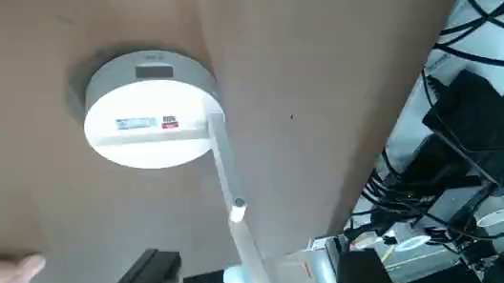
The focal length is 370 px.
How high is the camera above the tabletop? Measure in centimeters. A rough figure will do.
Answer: Roughly 26 centimeters
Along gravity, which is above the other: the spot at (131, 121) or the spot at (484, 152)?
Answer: The spot at (484, 152)
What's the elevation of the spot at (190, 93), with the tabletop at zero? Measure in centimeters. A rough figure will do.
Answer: Roughly 4 centimeters
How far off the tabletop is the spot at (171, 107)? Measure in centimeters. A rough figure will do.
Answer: Roughly 3 centimeters
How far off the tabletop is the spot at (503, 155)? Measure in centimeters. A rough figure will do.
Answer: Roughly 7 centimeters
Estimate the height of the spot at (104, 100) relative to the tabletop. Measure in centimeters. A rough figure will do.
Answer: Roughly 4 centimeters
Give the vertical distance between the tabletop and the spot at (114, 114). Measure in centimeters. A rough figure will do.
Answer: Roughly 3 centimeters
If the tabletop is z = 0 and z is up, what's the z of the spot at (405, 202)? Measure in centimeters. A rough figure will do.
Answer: Roughly 5 centimeters
